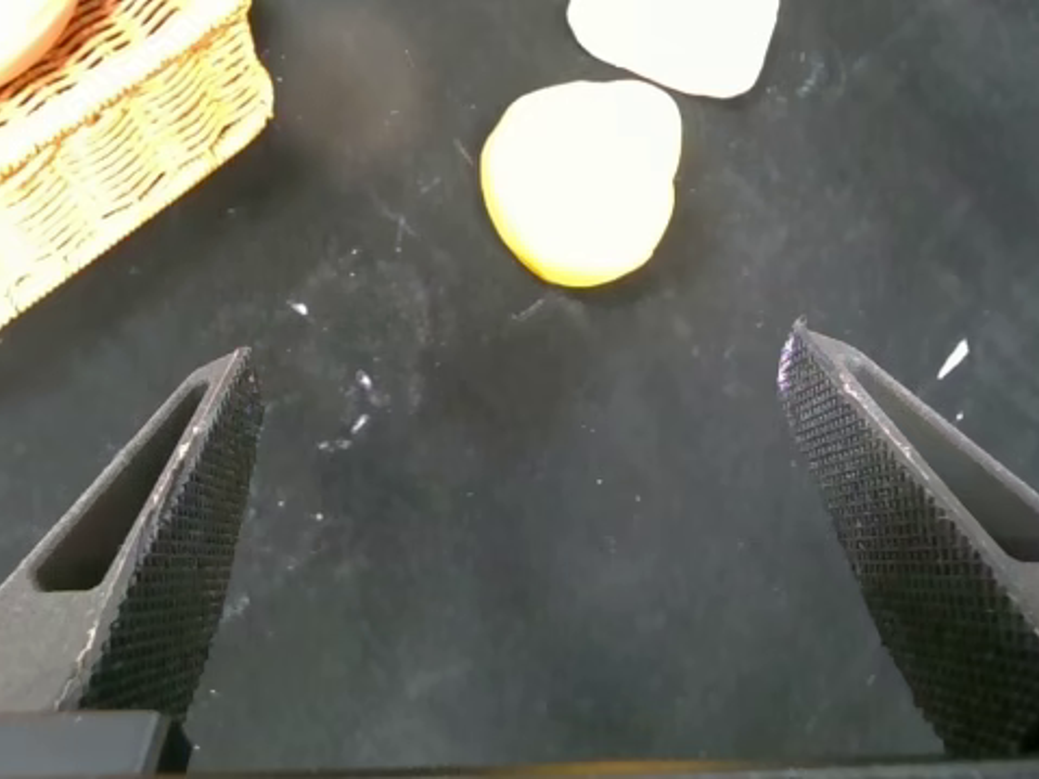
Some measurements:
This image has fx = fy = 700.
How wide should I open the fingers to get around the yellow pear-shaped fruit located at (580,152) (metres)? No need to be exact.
0.07
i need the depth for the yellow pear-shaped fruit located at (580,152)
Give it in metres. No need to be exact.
0.25
